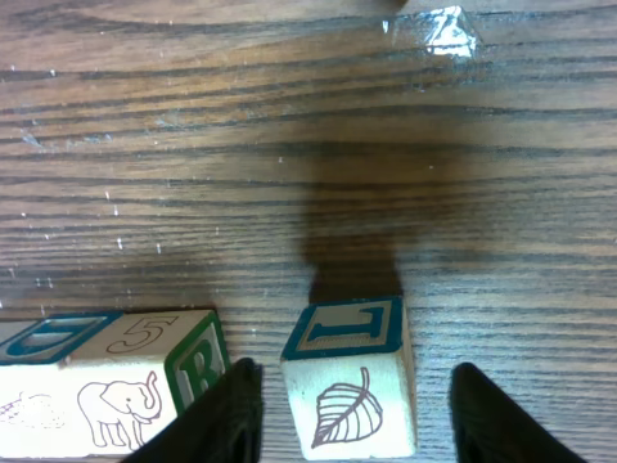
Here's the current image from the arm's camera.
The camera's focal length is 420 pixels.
1. How far are the fingers' ends from the elephant cube located at x=127, y=385?
about 63 millimeters
2. If I want the fingers aimed exactly at the web cube located at x=12, y=394, how do I shift them without going forward?
left 96 millimeters, then down 16 millimeters
3. How far in front of the end effector tip, along its axis, is the web cube located at x=12, y=394?
about 11 millimeters
